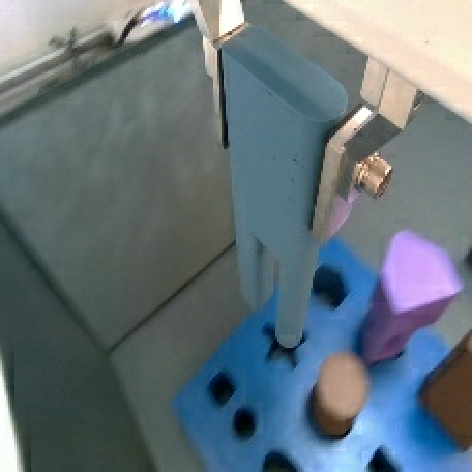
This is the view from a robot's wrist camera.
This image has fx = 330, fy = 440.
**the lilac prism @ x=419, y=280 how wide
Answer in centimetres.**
5.2 centimetres

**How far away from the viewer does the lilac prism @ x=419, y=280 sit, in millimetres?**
243 millimetres

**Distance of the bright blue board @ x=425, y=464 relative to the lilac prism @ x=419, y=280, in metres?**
0.129 metres

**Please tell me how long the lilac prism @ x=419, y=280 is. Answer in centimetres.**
9.7 centimetres

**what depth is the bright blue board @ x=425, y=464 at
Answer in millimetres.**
277 millimetres

